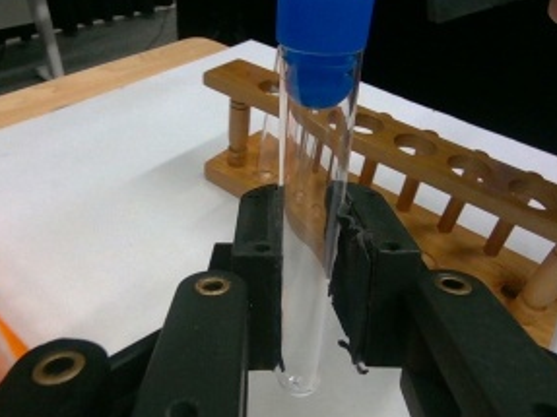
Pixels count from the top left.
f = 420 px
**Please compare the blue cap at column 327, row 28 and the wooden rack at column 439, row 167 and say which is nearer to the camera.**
The blue cap

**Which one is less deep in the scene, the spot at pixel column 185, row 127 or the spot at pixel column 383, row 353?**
The spot at pixel column 383, row 353

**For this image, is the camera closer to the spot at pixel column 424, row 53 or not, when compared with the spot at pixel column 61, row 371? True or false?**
False

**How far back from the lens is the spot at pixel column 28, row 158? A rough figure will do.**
0.32 m

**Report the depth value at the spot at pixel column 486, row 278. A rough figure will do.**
0.25 m

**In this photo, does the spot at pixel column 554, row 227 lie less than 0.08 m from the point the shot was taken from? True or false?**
False

